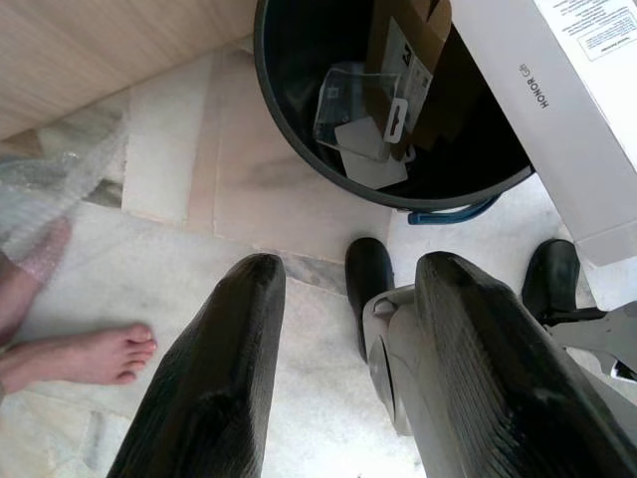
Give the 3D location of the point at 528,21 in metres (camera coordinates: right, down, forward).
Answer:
(0.140, -0.144, 0.264)

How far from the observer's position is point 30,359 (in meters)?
0.563

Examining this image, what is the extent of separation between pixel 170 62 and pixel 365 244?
40.2 centimetres

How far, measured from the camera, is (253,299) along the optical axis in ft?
0.239

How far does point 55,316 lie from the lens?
0.636m

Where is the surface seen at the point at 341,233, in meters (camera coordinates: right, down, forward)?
(0.034, -0.004, 0.620)

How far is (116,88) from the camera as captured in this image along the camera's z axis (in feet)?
2.006

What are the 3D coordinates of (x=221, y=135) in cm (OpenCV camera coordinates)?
(-15.6, -15.9, 63.4)

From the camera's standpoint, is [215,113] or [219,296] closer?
[219,296]

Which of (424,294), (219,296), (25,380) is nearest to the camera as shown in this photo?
(219,296)

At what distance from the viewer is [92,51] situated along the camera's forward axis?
0.467m

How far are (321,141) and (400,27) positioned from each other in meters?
0.224

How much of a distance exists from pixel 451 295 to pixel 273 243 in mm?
558

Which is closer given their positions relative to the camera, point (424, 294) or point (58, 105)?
point (424, 294)

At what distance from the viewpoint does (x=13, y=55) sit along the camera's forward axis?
0.423m

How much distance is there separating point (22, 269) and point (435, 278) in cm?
70.0

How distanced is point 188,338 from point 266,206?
0.568m

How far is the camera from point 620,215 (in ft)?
0.821

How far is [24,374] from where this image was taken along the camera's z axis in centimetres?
55.7

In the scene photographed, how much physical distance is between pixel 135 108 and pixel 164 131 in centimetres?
6.0

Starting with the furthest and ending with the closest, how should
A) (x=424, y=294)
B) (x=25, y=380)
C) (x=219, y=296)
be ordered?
(x=25, y=380) → (x=424, y=294) → (x=219, y=296)

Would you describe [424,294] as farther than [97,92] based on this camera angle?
No

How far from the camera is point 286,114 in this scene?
38.7 cm
